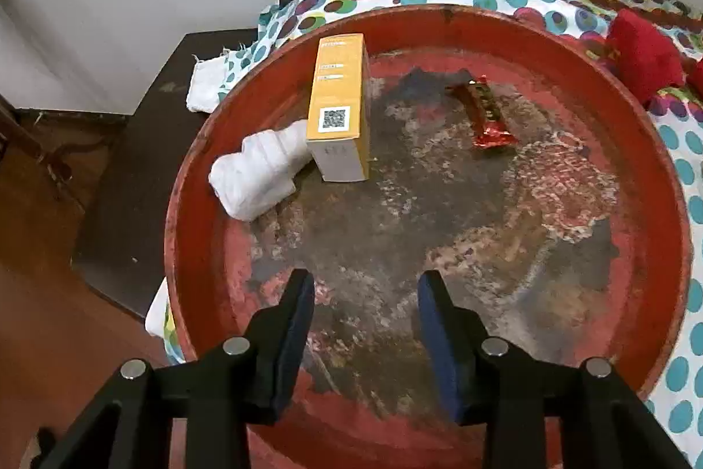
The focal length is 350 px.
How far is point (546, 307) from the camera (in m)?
0.177
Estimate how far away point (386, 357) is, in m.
0.178
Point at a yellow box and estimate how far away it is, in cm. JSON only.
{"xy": [337, 120], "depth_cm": 19.2}
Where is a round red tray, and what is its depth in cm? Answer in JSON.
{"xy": [561, 237], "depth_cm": 19.4}
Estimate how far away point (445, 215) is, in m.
0.212
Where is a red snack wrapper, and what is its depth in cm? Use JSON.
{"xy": [490, 133], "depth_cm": 21.4}
